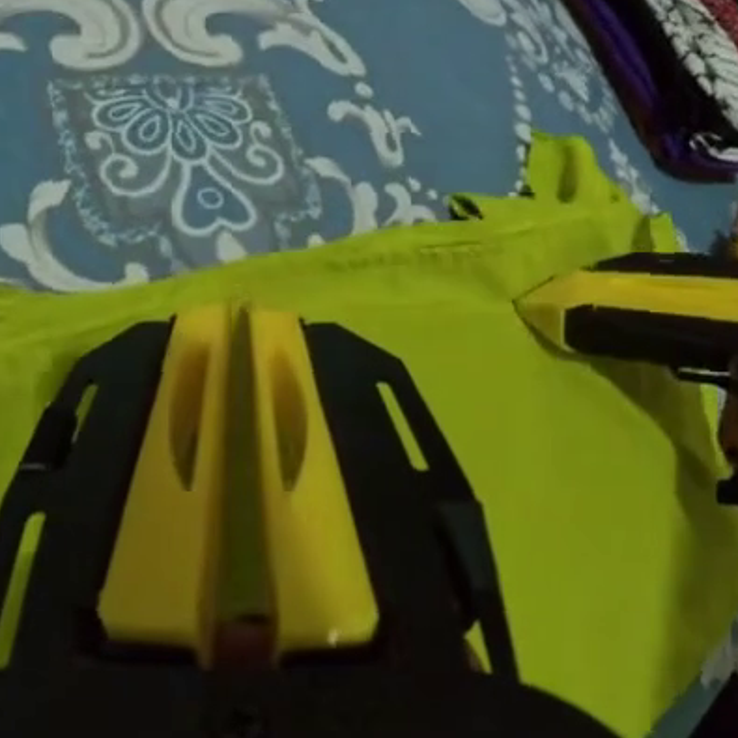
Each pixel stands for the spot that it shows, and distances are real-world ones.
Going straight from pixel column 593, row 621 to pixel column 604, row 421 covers 12.0 centimetres.
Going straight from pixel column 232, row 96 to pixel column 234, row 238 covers 8.3 centimetres.
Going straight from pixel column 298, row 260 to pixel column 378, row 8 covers 23.1 centimetres.
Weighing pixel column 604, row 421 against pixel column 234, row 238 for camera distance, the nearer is pixel column 234, row 238.
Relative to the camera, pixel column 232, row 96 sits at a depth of 24.2 centimetres.
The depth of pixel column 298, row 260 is 22.8 centimetres.
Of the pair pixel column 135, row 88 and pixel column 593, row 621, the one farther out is pixel column 593, row 621.
